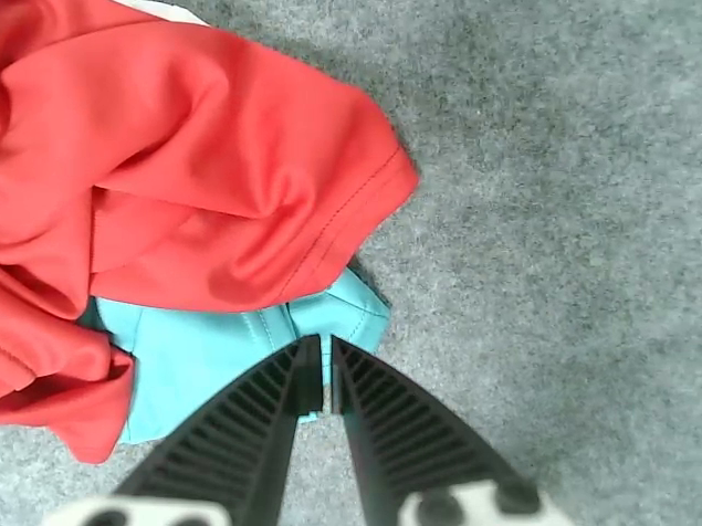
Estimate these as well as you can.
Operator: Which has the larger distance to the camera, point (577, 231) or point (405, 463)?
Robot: point (577, 231)
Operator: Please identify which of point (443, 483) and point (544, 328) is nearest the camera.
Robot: point (443, 483)
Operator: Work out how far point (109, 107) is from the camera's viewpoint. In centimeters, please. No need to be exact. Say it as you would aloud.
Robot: seventeen centimetres
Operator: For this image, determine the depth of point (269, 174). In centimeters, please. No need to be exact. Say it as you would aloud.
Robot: twenty centimetres
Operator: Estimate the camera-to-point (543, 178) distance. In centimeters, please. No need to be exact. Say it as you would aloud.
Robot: twenty-three centimetres
